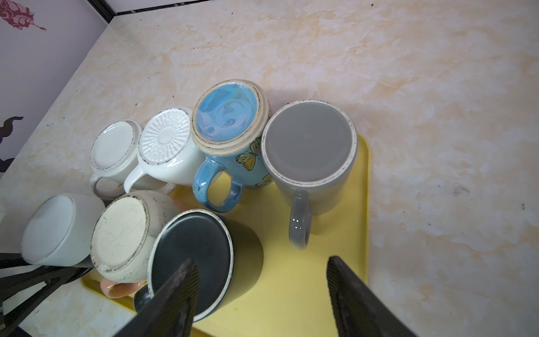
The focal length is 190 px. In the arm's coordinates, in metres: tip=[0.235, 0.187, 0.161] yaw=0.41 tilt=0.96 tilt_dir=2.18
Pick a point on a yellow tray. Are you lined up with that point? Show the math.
Yellow tray: at (285, 307)
Spot straight below the gripper: (293, 264)
Error right in the image ≈ -0.014 m
Error up in the image ≈ -0.039 m
Image right, in the arm's axes = (cos(yaw), sin(yaw)) = (cos(0.41), sin(0.41)) = (0.917, 0.399)
Image up, in the arm's axes = (-sin(yaw), cos(yaw)) = (-0.399, 0.917)
Move = error right × image right + error up × image up = -0.014 × (0.917, 0.399) + (-0.039) × (-0.399, 0.917) = (0.003, -0.041) m
New position = tip + move = (0.235, 0.187) + (0.003, -0.041) = (0.238, 0.146) m
Distance to move = √(0.003² + (-0.041)²) = 0.041 m
Lined up (within 0.02 m)? 0.041 ≥ 0.02, so no
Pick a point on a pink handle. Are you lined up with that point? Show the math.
Pink handle: at (115, 290)
Spot straight below the gripper: (293, 264)
Error right in the image ≈ -0.200 m
Error up in the image ≈ -0.023 m
Image right, in the arm's axes = (cos(yaw), sin(yaw)) = (cos(0.41), sin(0.41)) = (0.917, 0.399)
Image up, in the arm's axes = (-sin(yaw), cos(yaw)) = (-0.399, 0.917)
Move = error right × image right + error up × image up = -0.200 × (0.917, 0.399) + (-0.023) × (-0.399, 0.917) = (-0.174, -0.101) m
New position = tip + move = (0.235, 0.187) + (-0.174, -0.101) = (0.061, 0.086) m
Distance to move = √((-0.174)² + (-0.101)²) = 0.201 m
Lined up (within 0.02 m)? 0.201 ≥ 0.02, so no
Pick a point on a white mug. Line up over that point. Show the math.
White mug: at (171, 158)
Spot straight below the gripper: (293, 264)
Error right in the image ≈ -0.118 m
Error up in the image ≈ 0.102 m
Image right, in the arm's axes = (cos(yaw), sin(yaw)) = (cos(0.41), sin(0.41)) = (0.917, 0.399)
Image up, in the arm's axes = (-sin(yaw), cos(yaw)) = (-0.399, 0.917)
Move = error right × image right + error up × image up = -0.118 × (0.917, 0.399) + 0.102 × (-0.399, 0.917) = (-0.149, 0.046) m
New position = tip + move = (0.235, 0.187) + (-0.149, 0.046) = (0.086, 0.233) m
Distance to move = √((-0.149)² + 0.046²) = 0.156 m
Already lined up (within 0.02 m)? 0.156 ≥ 0.02, so no
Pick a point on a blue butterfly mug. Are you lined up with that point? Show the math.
Blue butterfly mug: at (231, 113)
Spot straight below the gripper: (293, 264)
Error right in the image ≈ -0.037 m
Error up in the image ≈ 0.124 m
Image right, in the arm's axes = (cos(yaw), sin(yaw)) = (cos(0.41), sin(0.41)) = (0.917, 0.399)
Image up, in the arm's axes = (-sin(yaw), cos(yaw)) = (-0.399, 0.917)
Move = error right × image right + error up × image up = -0.037 × (0.917, 0.399) + 0.124 × (-0.399, 0.917) = (-0.083, 0.099) m
New position = tip + move = (0.235, 0.187) + (-0.083, 0.099) = (0.152, 0.286) m
Distance to move = √((-0.083)² + 0.099²) = 0.129 m
Lined up (within 0.02 m)? 0.129 ≥ 0.02, so no
